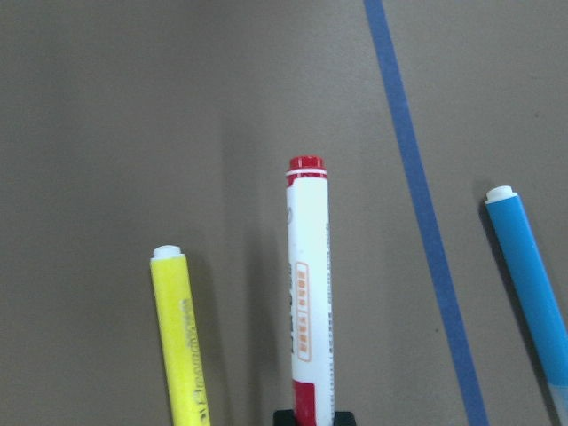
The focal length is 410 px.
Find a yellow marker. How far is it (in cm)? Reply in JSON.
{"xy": [181, 337], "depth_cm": 18.1}
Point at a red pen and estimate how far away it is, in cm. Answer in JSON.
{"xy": [306, 293], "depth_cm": 13.4}
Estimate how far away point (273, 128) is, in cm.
20.9
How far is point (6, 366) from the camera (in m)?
0.186
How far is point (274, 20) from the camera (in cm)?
21.5
